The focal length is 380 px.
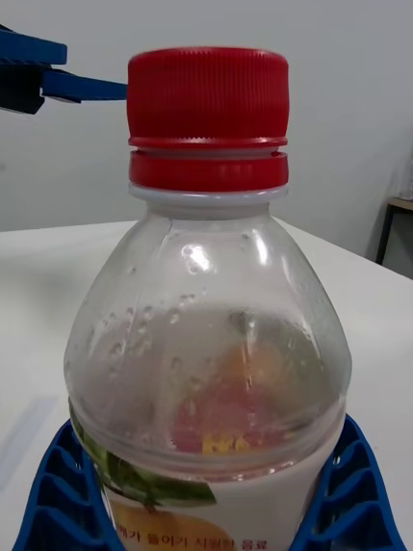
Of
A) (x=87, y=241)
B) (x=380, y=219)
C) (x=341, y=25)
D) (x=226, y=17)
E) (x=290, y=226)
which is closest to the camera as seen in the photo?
(x=87, y=241)

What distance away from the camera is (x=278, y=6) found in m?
1.26

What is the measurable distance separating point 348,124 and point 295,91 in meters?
0.29

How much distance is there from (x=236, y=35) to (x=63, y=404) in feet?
4.38

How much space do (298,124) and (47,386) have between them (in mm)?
1408

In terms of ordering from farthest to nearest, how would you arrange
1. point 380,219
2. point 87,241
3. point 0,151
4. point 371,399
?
point 380,219 > point 0,151 > point 87,241 > point 371,399

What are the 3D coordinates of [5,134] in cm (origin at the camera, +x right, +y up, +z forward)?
(-59.7, 41.8, 111.0)

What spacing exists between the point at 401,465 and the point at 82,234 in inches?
23.38

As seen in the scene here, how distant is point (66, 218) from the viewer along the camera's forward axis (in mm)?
1262

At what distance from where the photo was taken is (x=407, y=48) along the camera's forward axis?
1492 millimetres

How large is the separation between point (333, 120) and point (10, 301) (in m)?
1.44

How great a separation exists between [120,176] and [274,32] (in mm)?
724

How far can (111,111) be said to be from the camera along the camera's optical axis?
1.19m

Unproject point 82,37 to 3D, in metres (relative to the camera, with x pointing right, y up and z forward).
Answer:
(-0.363, 0.696, 1.095)

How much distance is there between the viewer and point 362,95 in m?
1.50

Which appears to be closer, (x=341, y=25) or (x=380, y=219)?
(x=341, y=25)

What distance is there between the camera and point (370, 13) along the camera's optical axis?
1.39 meters

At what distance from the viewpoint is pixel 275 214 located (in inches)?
60.99

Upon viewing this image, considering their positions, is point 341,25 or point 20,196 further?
point 341,25

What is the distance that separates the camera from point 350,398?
0.966ft

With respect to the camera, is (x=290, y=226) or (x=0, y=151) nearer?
(x=290, y=226)

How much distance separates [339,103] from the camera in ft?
4.83

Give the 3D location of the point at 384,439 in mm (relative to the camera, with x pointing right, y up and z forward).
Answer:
(122, -112, 256)
